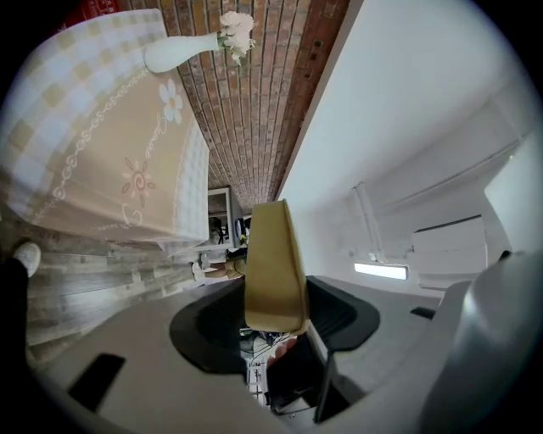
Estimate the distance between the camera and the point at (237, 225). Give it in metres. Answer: About 1.75 metres.
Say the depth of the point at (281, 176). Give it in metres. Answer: About 1.69 metres.
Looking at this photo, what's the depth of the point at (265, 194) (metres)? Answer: About 2.20 metres.
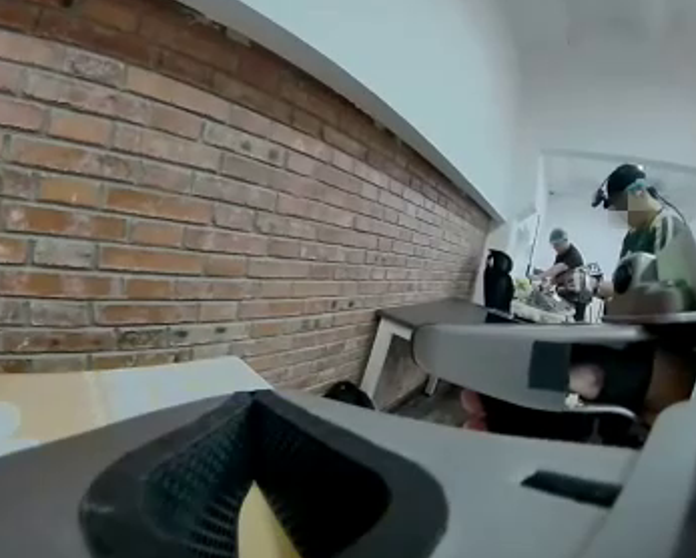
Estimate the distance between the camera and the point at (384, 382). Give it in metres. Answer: About 1.76 metres.
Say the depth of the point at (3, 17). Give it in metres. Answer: About 0.17 metres.
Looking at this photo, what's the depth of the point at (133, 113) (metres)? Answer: About 0.42 metres.
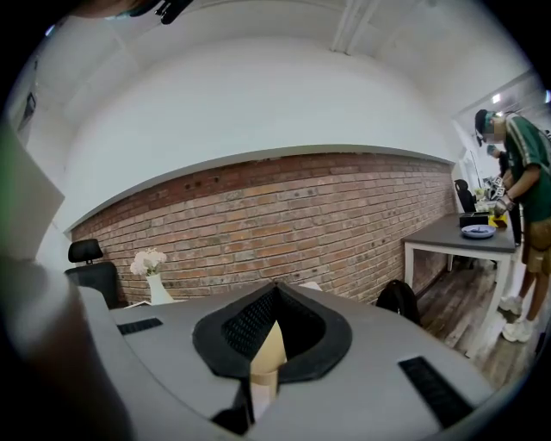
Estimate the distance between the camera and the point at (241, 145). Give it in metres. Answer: About 0.61 metres.
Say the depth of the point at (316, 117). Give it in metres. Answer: About 0.66 metres.
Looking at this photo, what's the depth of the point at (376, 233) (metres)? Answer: About 0.80 metres.
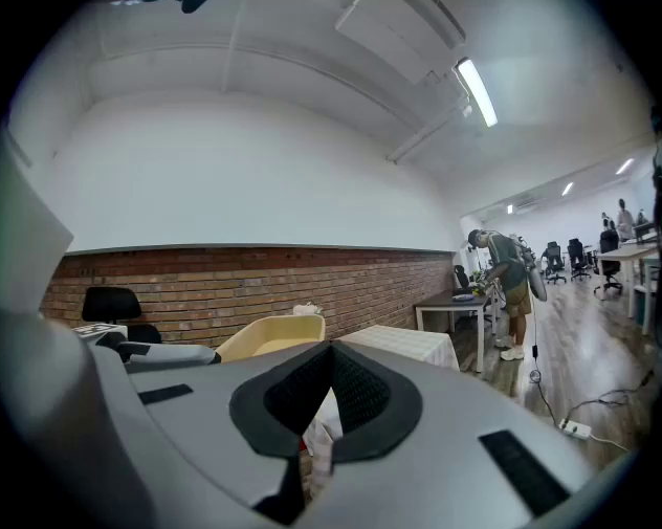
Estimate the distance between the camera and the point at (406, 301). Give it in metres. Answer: About 1.81 metres.
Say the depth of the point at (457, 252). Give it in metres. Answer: About 2.85 metres.
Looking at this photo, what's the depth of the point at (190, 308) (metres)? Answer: About 0.78 metres.
